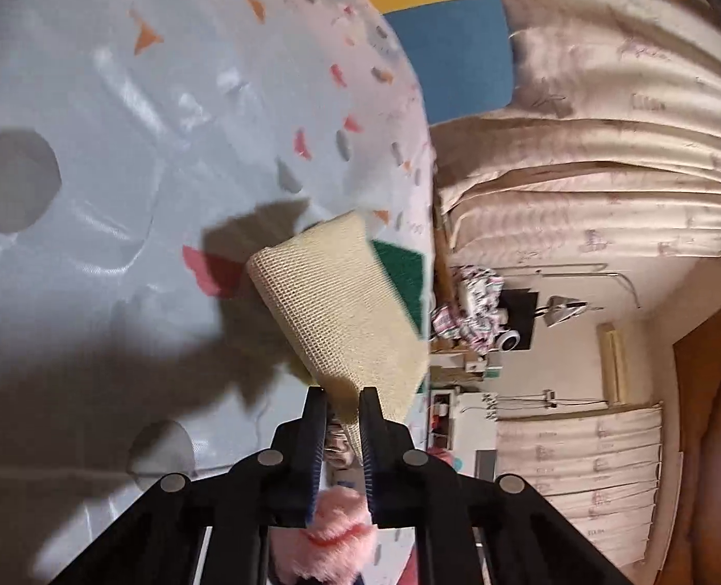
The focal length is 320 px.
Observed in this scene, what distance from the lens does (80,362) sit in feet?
0.201

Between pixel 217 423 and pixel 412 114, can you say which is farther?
pixel 412 114

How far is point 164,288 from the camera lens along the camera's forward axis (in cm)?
9.6

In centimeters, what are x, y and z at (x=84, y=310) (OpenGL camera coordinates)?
(-7.7, -0.4, -6.4)

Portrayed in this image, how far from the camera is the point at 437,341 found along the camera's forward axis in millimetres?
2187

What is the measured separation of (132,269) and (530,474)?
3.217 m

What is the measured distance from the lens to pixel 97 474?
57 millimetres

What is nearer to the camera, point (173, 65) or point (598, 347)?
point (173, 65)

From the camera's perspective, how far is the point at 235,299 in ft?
0.438

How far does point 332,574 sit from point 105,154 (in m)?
0.198

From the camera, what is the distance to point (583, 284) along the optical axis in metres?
2.001

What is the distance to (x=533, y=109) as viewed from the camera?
81.2cm

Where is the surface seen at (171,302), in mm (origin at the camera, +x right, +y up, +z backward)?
(-67, -3, -99)

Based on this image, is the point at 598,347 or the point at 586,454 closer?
the point at 586,454

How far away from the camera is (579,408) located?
2.392 m

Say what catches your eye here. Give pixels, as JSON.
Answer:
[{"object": "cream mesh cloth", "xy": [339, 308]}, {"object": "patterned tablecloth", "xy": [91, 107]}]

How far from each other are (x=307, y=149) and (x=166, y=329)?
0.163 metres

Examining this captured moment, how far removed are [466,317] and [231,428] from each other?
1666 millimetres
